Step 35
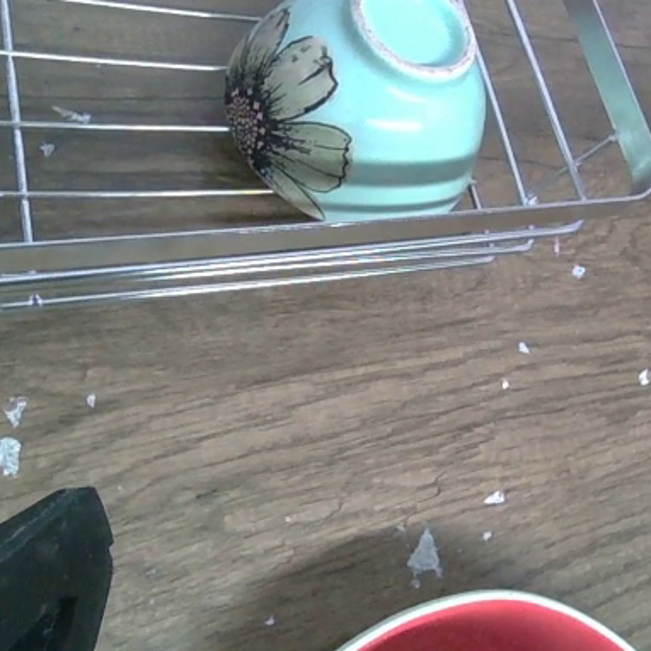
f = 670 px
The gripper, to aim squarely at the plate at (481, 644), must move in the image down.
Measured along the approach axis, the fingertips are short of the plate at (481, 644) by 9 centimeters.
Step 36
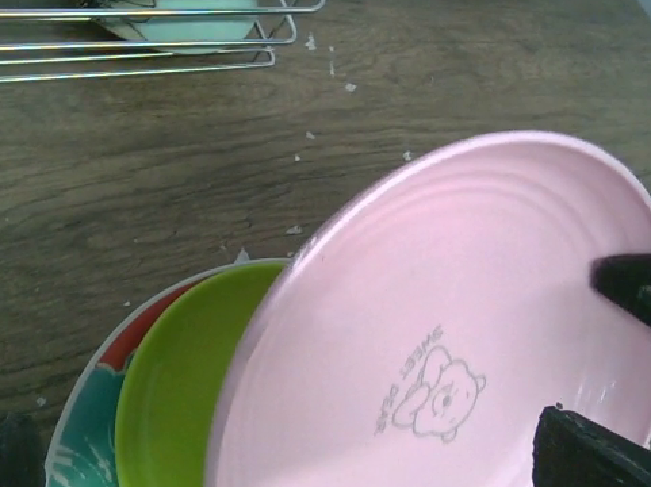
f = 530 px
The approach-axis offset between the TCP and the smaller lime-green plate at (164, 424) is 10 centimeters.
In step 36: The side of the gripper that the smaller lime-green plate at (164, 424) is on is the left.
